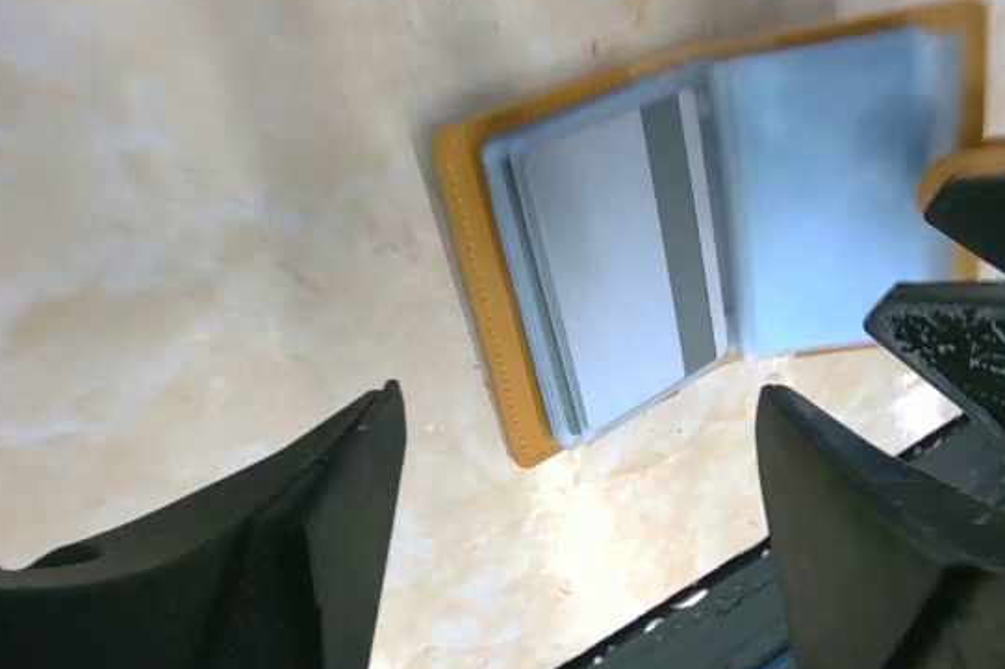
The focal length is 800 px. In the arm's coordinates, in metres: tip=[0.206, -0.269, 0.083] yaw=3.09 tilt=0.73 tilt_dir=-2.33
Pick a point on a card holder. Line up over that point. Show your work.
Card holder: pixel (688, 199)
Going straight down, the gripper lands at: (439, 298)
Error right in the image: about 0.071 m
Error up in the image: about 0.021 m
Image right, in the arm's axes = (cos(yaw), sin(yaw)) = (cos(3.09), sin(3.09)) = (-0.999, 0.052)
Image up, in the arm's axes = (-sin(yaw), cos(yaw)) = (-0.052, -0.999)
Move = error right * image right + error up * image up = 0.071 * (-0.999, 0.052) + 0.021 * (-0.052, -0.999) = (-0.072, -0.017) m
New position = tip + move = (0.206, -0.269) + (-0.072, -0.017) = (0.134, -0.286) m
Distance to move = sqrt((-0.072)^2 + (-0.017)^2) = 0.074 m
Lined up before the move (within 0.02 m)? 0.074 >= 0.02, so no
